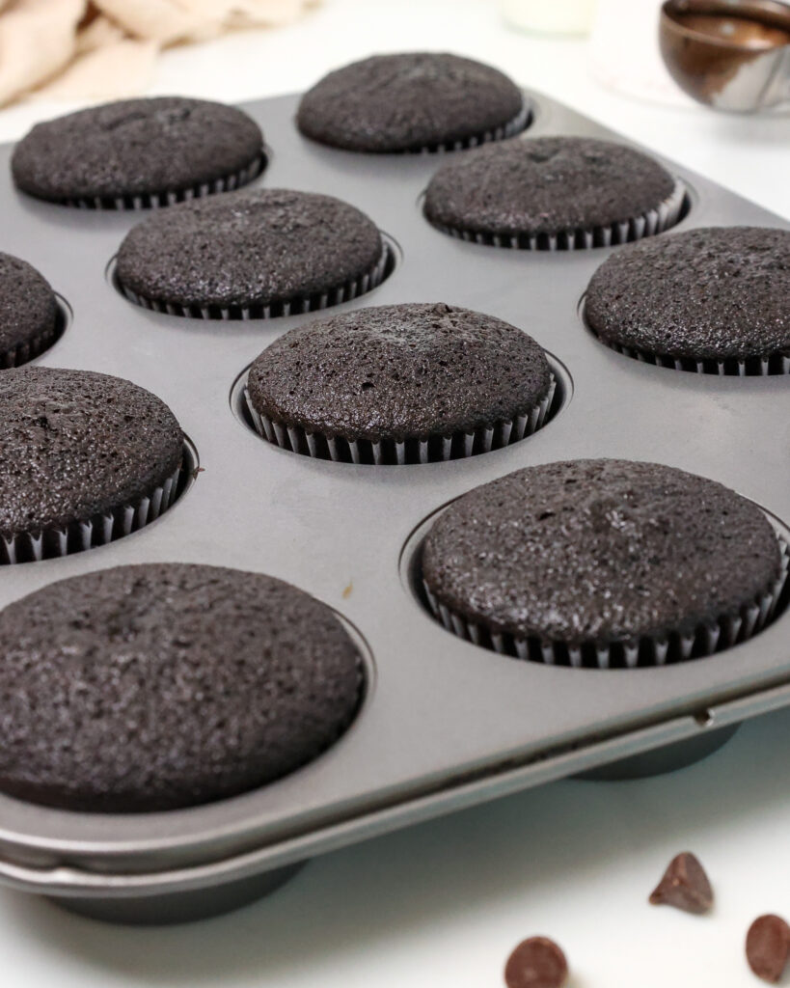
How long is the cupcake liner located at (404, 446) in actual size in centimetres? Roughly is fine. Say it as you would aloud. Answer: Six centimetres.
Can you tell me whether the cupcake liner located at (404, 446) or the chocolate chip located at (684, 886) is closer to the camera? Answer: The chocolate chip.
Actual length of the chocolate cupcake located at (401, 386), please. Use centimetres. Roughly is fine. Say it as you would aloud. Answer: Seven centimetres.
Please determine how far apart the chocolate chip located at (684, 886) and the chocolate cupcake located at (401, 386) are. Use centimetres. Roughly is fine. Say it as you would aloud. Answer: Fourteen centimetres.
